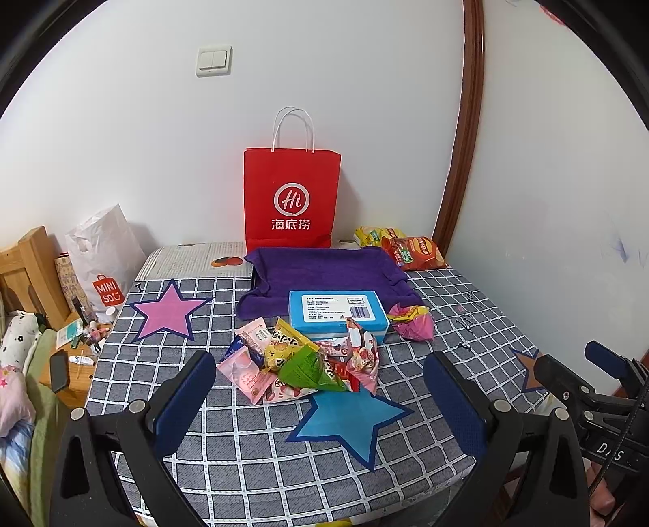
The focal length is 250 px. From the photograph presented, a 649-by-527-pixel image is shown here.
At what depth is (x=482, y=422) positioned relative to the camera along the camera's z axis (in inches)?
2.25

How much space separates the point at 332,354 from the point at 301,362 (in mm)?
84

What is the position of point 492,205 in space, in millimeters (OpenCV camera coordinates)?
(548, -242, 630)

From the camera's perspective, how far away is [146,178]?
0.515 metres

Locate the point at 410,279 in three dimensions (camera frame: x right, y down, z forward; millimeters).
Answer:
(226, -5, 600)

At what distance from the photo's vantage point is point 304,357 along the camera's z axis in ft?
0.961

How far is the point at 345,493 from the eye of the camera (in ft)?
0.657

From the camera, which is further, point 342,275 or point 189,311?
point 342,275

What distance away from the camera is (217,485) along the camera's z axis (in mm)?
192

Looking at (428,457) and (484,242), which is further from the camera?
(484,242)

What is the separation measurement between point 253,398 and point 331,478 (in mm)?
145

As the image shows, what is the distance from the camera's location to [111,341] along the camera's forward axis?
32.0cm

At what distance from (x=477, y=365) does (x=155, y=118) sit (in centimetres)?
91.3

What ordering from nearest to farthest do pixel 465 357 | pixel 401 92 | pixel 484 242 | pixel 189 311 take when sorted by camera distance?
pixel 465 357 → pixel 189 311 → pixel 401 92 → pixel 484 242

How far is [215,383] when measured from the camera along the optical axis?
0.316m

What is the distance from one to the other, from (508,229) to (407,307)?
1.555ft

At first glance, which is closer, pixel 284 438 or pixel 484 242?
pixel 284 438

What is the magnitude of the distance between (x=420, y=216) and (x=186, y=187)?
76.4cm

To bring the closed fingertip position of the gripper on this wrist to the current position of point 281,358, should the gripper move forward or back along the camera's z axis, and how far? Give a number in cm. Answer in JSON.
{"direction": "forward", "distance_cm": 17.4}

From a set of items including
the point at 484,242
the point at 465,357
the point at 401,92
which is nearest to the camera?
the point at 465,357

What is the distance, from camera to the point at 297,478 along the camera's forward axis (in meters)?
0.215

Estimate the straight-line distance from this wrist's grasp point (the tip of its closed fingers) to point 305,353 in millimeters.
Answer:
176

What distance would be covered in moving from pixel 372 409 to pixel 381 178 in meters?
0.646

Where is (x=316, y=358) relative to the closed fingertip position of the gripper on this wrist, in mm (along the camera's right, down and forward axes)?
(-5, 59, 162)

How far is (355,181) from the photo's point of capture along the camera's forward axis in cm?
69.1

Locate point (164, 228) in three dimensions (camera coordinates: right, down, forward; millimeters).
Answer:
(-453, -155, 612)

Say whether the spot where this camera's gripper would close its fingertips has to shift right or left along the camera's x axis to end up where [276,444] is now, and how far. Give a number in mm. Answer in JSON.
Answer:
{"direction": "left", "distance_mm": 52}
